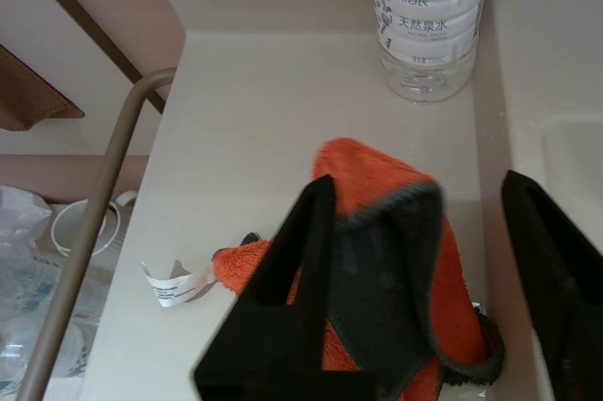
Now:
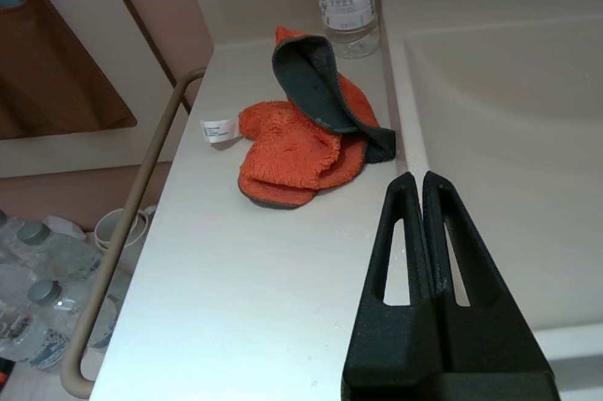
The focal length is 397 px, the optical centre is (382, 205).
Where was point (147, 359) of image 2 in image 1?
out of view
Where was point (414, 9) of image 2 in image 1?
[554, 38]
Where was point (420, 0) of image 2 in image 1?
[561, 11]
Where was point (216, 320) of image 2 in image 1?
out of view
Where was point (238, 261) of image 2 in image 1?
out of view
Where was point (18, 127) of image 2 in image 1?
out of view
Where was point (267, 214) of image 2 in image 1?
out of view
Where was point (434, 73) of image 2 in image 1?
[573, 176]
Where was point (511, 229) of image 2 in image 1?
out of view
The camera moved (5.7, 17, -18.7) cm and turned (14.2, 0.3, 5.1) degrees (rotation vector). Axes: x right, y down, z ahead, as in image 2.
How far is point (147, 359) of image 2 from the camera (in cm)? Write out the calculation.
Match in image 1: out of view, so can't triangulate
Depth ≈ 26.5 cm
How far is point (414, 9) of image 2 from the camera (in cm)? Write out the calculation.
Match in image 1: (554, 38)
Lens distortion: small
With the camera's turn undone = (554, 38) rotated by (-14.2, -0.3, -5.1) degrees = (529, 132)
Disparity in y = 132 - 9 = 123 px
Pixels from centre = 132 - 205 = -73 px
Depth = (focal length × move down - pixels from centre × move ahead) / disparity = (397 × 17 - (-73) × (-18.7)) / 123 = (6749 - 1365.1) / 123 = 5383.9 / 123 = 43.8 cm
